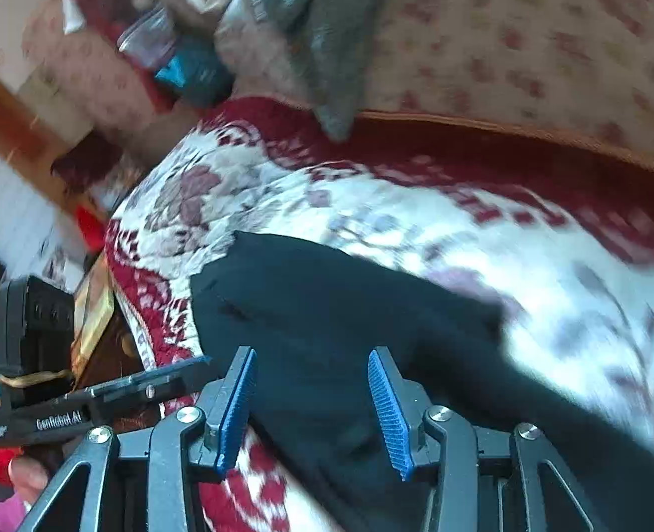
The vector from the pants at (x=330, y=333) to the grey cloth at (x=326, y=13) has a length of 422 millimetres.
Comparing how far the pants at (x=330, y=333) and the grey cloth at (x=326, y=13) are from the camera, the nearer is the pants.
A straight line from the point at (x=204, y=462) to the point at (x=307, y=128) would be 542 millimetres long.
Straight-line distance, the point at (x=359, y=340) to the point at (x=528, y=179): 223 millimetres.
Seen from the camera, of the point at (x=324, y=73) and the point at (x=528, y=179) the further one is the point at (x=324, y=73).
The depth of the point at (x=307, y=128) is 514 millimetres.
